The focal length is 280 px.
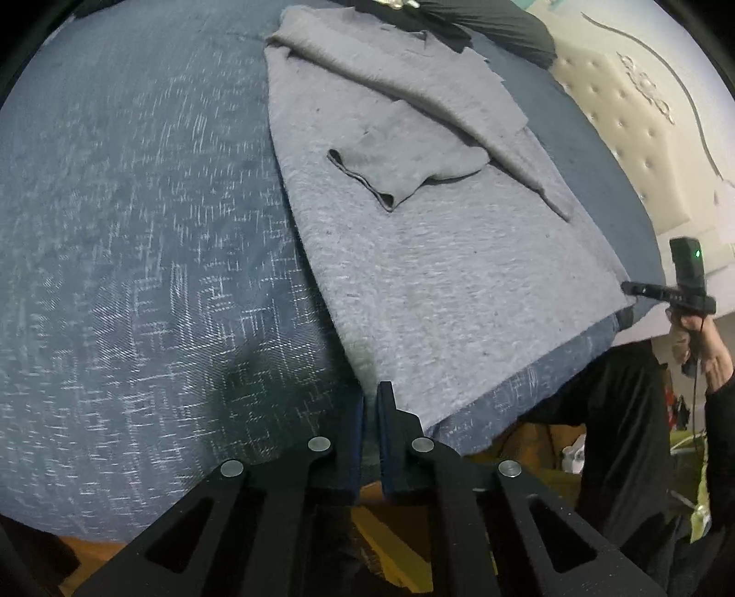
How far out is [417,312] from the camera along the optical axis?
199 mm

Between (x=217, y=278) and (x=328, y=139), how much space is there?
16.5 centimetres

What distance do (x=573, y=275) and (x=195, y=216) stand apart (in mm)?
415

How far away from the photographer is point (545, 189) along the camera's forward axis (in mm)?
330

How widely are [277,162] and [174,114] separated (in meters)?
0.14

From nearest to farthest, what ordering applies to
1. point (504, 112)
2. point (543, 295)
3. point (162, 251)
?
1. point (162, 251)
2. point (543, 295)
3. point (504, 112)

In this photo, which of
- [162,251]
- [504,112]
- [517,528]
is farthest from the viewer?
[504,112]

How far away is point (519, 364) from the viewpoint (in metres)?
0.22

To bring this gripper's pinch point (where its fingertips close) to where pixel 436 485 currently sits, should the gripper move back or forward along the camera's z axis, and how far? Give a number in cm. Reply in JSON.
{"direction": "back", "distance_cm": 6.8}

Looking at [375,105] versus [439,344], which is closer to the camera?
[439,344]

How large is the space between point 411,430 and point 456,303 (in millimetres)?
145

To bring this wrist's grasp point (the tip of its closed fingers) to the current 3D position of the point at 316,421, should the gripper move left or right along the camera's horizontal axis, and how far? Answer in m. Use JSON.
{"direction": "left", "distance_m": 0.032}

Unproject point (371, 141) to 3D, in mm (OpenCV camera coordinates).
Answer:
(3, -173, 247)

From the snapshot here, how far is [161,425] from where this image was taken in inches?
5.21

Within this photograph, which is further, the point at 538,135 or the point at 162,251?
the point at 538,135

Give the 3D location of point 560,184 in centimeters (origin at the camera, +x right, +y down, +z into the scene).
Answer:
(34.4, -23.2, 38.4)

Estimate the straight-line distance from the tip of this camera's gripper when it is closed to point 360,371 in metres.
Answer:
0.03

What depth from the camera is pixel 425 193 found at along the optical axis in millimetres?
251

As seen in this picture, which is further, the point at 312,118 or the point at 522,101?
the point at 522,101

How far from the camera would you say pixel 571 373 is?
258mm

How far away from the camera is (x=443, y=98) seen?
0.29m

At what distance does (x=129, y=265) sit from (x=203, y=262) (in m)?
0.06

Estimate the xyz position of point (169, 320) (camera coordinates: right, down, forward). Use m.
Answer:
(-0.128, 0.004, 0.150)

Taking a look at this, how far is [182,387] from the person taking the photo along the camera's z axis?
0.14m

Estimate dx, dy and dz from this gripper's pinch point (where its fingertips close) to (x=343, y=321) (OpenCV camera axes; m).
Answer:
(-0.014, -0.031, 0.030)

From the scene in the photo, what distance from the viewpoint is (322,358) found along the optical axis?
6.89 inches

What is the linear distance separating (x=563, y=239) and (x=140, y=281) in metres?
0.47
